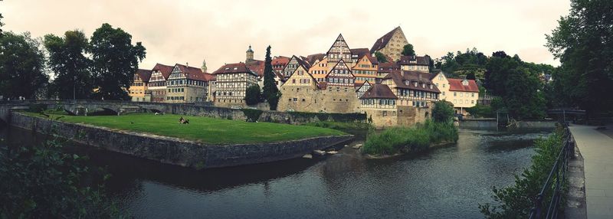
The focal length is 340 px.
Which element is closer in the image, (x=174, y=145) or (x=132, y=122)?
(x=174, y=145)

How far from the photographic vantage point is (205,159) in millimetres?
33312

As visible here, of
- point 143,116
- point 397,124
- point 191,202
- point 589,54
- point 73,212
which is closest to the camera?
point 73,212

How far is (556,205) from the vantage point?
8211mm

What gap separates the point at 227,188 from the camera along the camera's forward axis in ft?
91.1

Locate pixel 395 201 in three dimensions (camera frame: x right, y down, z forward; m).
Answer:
(6.49, 6.71, 24.80)

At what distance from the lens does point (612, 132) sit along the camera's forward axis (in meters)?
29.2

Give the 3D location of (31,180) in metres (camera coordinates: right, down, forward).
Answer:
(-6.17, 1.59, 7.57)

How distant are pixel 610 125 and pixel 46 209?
1981 inches

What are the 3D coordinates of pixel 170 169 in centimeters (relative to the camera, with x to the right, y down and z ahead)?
(-1330, 588, 3306)

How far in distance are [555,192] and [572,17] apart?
32.1 meters

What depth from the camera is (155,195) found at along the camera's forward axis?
2555 centimetres

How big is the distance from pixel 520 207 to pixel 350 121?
63404mm

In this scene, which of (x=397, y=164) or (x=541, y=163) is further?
(x=397, y=164)

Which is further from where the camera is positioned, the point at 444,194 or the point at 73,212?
the point at 444,194

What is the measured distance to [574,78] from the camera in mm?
33719

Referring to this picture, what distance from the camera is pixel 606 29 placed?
89.4 ft

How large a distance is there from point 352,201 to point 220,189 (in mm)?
10687

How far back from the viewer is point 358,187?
28.4 meters

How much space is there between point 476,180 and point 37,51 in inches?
2991

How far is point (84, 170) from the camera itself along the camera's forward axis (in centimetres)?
828

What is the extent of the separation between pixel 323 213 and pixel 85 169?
54.5 feet

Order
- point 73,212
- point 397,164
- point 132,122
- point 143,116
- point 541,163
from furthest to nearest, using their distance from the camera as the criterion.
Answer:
point 143,116
point 132,122
point 397,164
point 541,163
point 73,212
